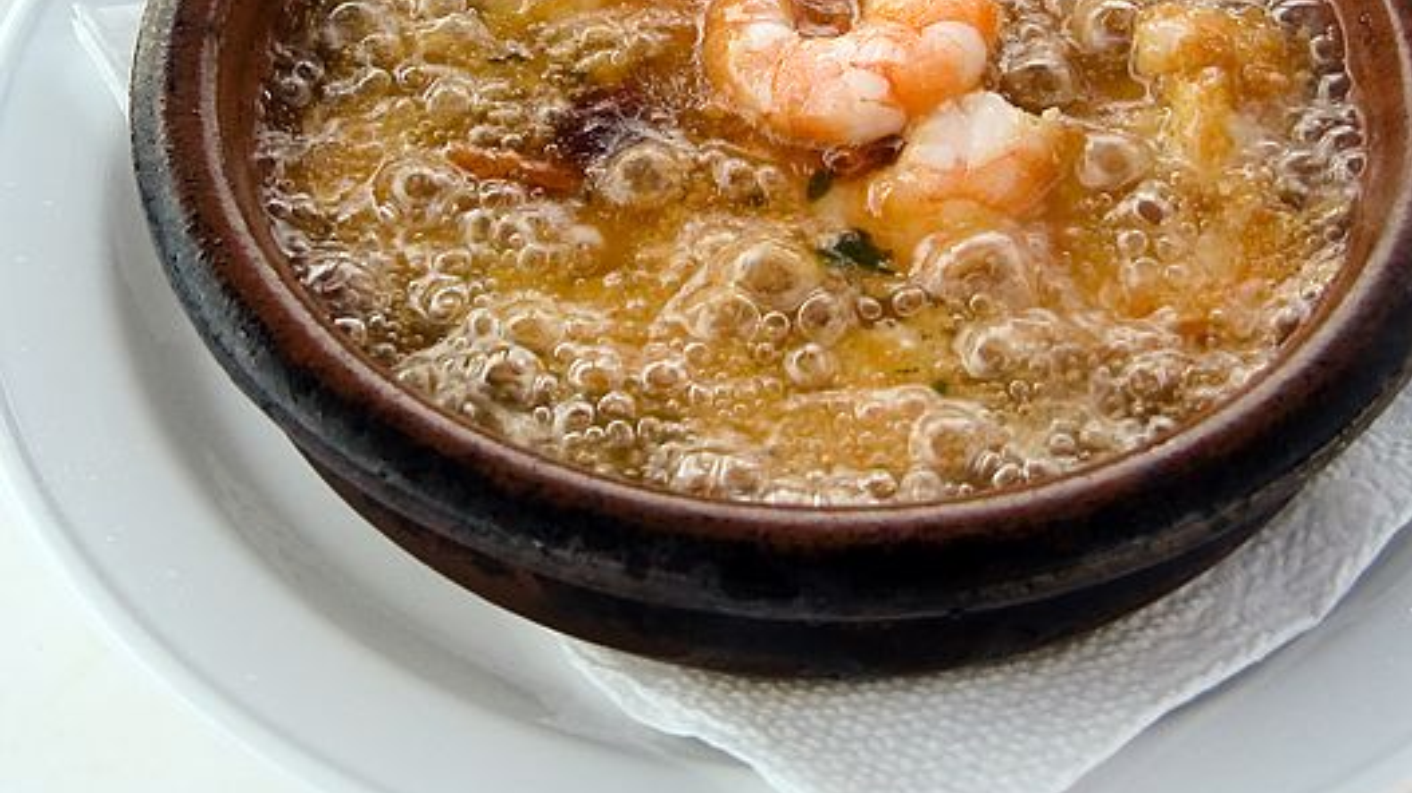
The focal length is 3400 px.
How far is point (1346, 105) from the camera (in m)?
0.411
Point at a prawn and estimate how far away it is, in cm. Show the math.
Position in the image: (853, 62)
Opposite edges: (706, 73), (998, 33)
Size in pixels = sqrt((998 - 706)^2 + (73 - 33)^2) = 295 px
Actual size: about 3.5 cm
Depth = focal length * actual size / size in pixels = 3400 * 3.5 / 295 = 40.3 cm
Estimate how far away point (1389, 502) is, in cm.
38.6
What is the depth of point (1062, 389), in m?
0.379
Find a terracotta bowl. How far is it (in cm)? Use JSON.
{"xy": [797, 547], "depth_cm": 34.4}
